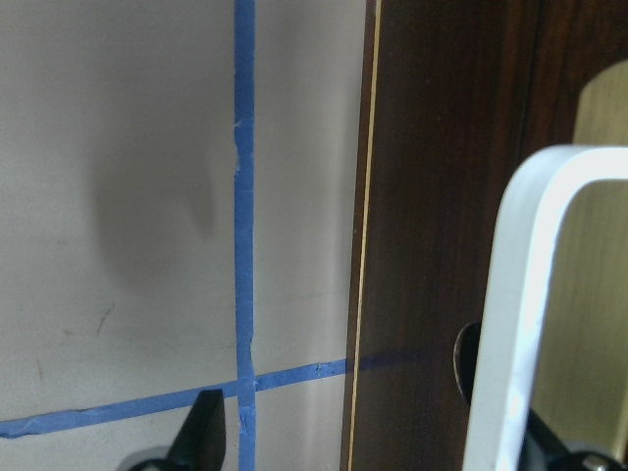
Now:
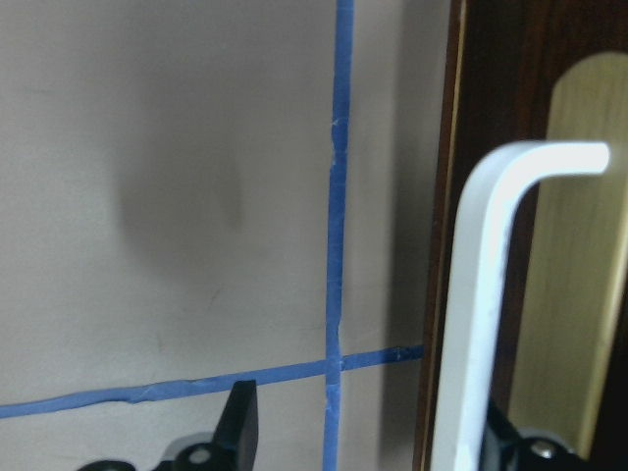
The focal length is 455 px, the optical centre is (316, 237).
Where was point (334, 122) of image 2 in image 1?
[236, 124]
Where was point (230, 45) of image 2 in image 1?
[110, 37]
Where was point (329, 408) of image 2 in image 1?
[243, 432]
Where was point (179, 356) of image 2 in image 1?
[65, 384]
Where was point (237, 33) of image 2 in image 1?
[119, 24]
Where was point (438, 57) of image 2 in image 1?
[352, 55]
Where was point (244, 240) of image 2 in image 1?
[137, 254]
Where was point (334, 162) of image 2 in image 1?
[238, 167]
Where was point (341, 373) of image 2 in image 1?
[256, 394]
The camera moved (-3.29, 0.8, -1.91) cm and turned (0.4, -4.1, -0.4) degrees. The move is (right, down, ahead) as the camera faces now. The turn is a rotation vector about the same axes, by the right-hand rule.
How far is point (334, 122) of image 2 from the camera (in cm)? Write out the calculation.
Same point in image 1: (236, 124)
Lens distortion: small
With the camera's turn undone = (236, 124) rotated by (-0.4, 4.1, 0.4) degrees = (270, 128)
Disparity in x = 270 - 334 = -64 px
Pixels from centre = 270 - 316 = -46 px
Depth = (focal length · move right - pixels from centre · move ahead) / disparity = (455 · (-3.29) - (-46) · (-1.91)) / (-64) = (-1496.95 - 87.86) / (-64) = -1584.81 / (-64) = 24.8 cm
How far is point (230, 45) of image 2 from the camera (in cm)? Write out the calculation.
Same point in image 1: (110, 37)
Lens distortion: small
With the camera's turn undone = (110, 37) rotated by (-0.4, 4.1, 0.4) degrees = (150, 45)
Disparity in x = 150 - 230 = -80 px
Pixels from centre = 150 - 316 = -166 px
Depth = (focal length · move right - pixels from centre · move ahead) / disparity = (455 · (-3.29) - (-166) · (-1.91)) / (-80) = (-1496.95 - 317.06) / (-80) = -1814.01 / (-80) = 22.7 cm
